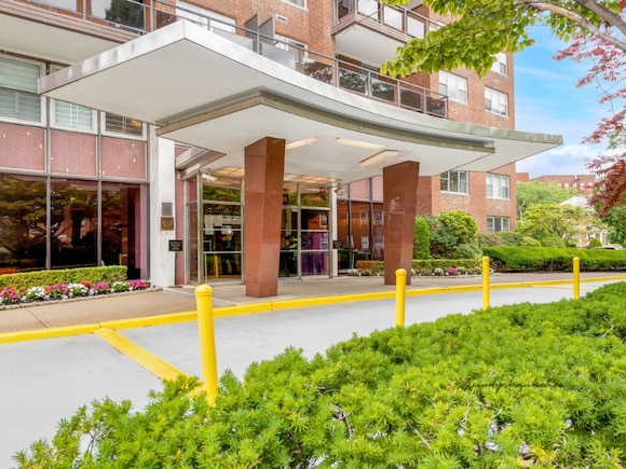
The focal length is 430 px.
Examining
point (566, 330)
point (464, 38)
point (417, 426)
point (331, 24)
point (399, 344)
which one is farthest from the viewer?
point (331, 24)

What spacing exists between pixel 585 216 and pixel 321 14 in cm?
2996

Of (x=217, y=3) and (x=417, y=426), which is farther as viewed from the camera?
(x=217, y=3)

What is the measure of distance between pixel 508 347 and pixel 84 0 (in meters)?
14.8

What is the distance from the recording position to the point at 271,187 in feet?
38.0

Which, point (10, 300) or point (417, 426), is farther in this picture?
point (10, 300)

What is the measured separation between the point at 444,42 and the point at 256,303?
22.3 ft

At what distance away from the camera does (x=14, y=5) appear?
37.5 feet

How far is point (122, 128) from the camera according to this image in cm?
1523

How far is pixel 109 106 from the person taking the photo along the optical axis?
33.1 feet

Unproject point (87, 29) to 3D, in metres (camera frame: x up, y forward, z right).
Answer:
(5.93, 12.51, -6.51)

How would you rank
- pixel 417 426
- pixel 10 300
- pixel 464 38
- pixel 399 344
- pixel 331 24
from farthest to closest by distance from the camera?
pixel 331 24 > pixel 10 300 > pixel 464 38 > pixel 399 344 > pixel 417 426

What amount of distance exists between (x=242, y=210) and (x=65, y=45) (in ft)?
25.5

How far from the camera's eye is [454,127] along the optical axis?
12.7 meters

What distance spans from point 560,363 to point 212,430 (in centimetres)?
219

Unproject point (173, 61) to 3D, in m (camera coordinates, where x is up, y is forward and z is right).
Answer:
(3.15, 7.91, -2.55)

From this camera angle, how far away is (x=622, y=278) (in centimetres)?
1951

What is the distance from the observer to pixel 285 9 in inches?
733

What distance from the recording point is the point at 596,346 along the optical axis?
341 centimetres

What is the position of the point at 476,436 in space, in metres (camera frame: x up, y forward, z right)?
(-0.88, 1.89, 0.71)

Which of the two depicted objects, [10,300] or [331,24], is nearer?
[10,300]

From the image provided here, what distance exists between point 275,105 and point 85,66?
370 centimetres

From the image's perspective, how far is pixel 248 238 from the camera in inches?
469
